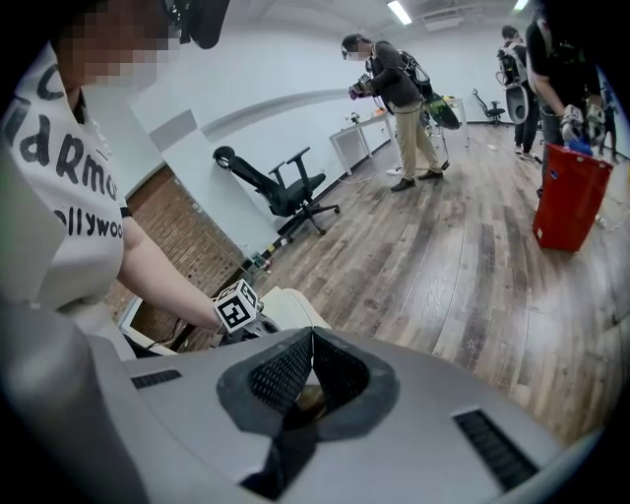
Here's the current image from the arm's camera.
- est. distance the bin at (287, 307) to the spot at pixel (388, 259): 70.2 centimeters.
- the spot at pixel (258, 247)/the bin at (287, 307) farther from lens: The spot at pixel (258, 247).
- depth to the spot at pixel (359, 246): 108.2 centimeters.
- spatial distance the spot at pixel (233, 124) to the spot at pixel (258, 247): 141.5 centimeters.
- less depth (the spot at pixel (375, 282) vs the spot at pixel (233, 124)): The spot at pixel (375, 282).
- nearest pick (the spot at pixel (388, 259), the spot at pixel (330, 208)): The spot at pixel (388, 259).
